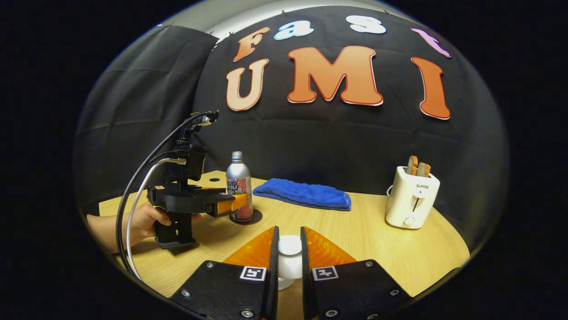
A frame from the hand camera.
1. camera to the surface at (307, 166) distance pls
Around 60.1 centimeters.
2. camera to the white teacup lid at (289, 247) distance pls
Around 10.7 centimeters.
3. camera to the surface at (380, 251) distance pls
Around 20.2 centimeters.
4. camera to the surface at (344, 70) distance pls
Around 42.2 centimeters.
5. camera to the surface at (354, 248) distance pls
Around 23.6 centimeters.
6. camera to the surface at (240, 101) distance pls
Around 70.2 centimeters.
